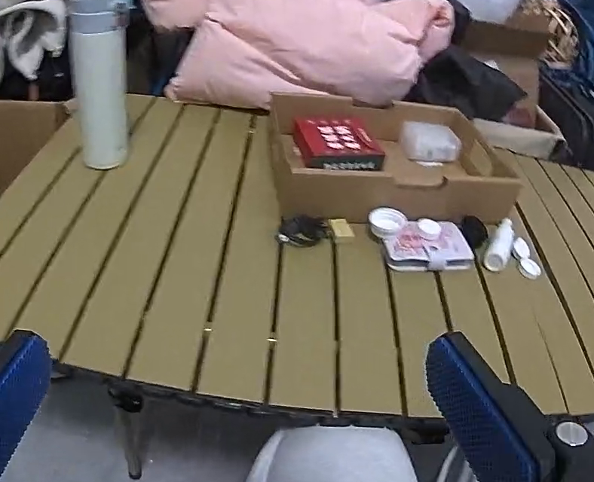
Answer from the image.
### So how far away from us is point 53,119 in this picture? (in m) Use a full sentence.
The z-distance from the camera to point 53,119 is 0.658 m.

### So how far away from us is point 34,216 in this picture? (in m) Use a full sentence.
The z-distance from the camera to point 34,216 is 0.466 m.

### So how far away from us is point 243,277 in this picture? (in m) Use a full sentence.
The z-distance from the camera to point 243,277 is 0.456 m.

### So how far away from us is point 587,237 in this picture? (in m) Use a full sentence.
The z-distance from the camera to point 587,237 is 0.611 m.

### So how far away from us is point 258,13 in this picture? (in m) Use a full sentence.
The z-distance from the camera to point 258,13 is 0.639 m.

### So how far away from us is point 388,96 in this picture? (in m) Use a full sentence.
The z-distance from the camera to point 388,96 is 0.739 m.

